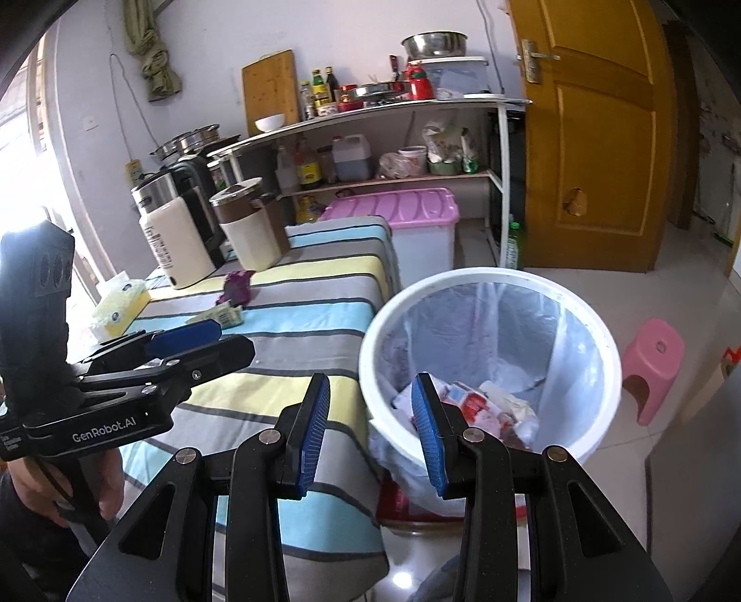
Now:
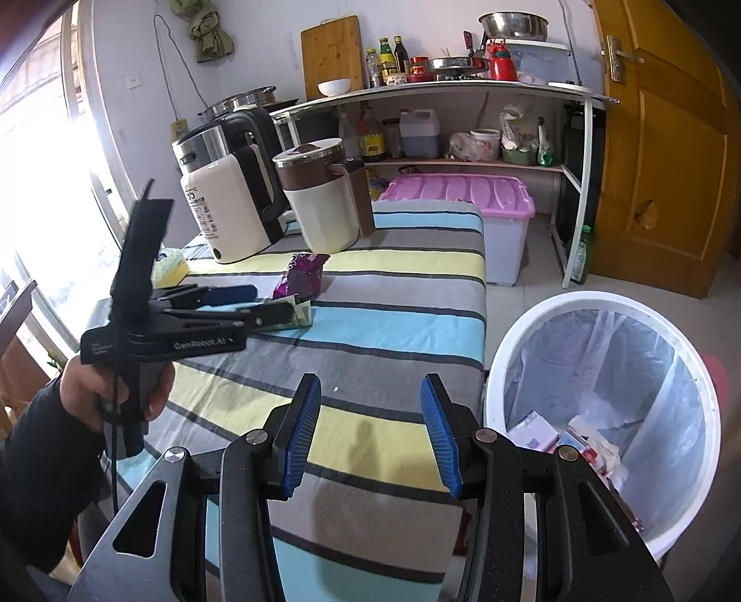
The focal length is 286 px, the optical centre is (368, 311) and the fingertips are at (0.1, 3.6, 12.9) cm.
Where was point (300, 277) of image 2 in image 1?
[233, 288]
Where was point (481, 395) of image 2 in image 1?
[359, 354]
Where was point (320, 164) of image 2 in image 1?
[245, 200]
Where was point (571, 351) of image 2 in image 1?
[460, 322]
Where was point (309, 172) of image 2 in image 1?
[237, 207]
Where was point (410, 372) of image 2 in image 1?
[308, 344]
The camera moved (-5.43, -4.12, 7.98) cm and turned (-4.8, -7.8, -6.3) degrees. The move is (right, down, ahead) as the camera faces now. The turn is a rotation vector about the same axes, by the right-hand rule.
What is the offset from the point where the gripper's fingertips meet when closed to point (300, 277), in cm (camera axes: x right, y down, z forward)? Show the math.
In image 1: (233, 288)
Lens distortion: too large to triangulate
Estimated depth ≈ 27.1 cm
Right of the camera ≈ -6.6 cm
Down from the camera ≈ -3.3 cm
From the fingertips = (right, down, depth) - fingertips = (-6.6, -3.3, 27.1) - (0.1, 3.6, 12.9) = (-6.7, -6.9, 14.2) cm
Between the fingers? no
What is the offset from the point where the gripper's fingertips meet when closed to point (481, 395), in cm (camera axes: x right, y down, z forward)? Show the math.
In image 1: (359, 354)
Lens distortion: too large to triangulate
Estimated depth ≈ 19.0 cm
Right of the camera ≈ 8.3 cm
Down from the camera ≈ 6.1 cm
From the fingertips = (right, down, depth) - fingertips = (8.3, 6.1, 19.0) - (0.1, 3.6, 12.9) = (8.2, 2.5, 6.1) cm
Between the fingers? no
